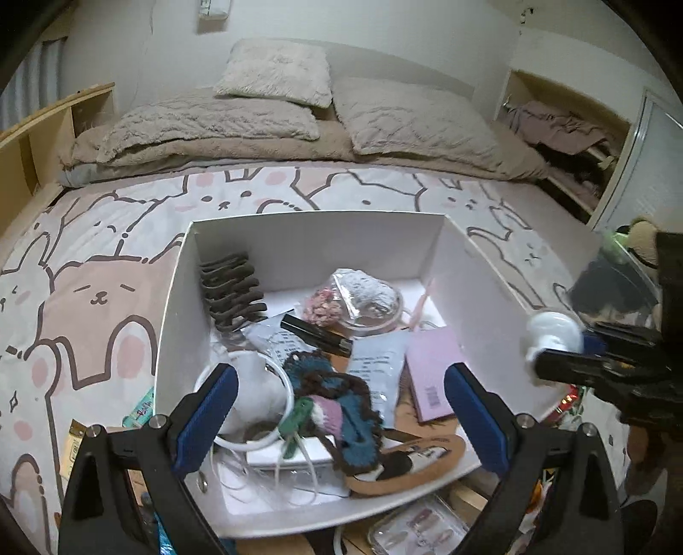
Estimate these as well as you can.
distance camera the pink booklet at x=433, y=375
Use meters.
It's about 0.239 m away.

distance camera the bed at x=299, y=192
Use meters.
It's about 0.526 m away.

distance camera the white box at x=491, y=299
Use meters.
It's about 0.257 m away.

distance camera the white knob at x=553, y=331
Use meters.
It's about 0.130 m away.

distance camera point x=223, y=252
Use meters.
It's about 0.263 m away.

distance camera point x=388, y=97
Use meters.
It's about 0.728 m away.

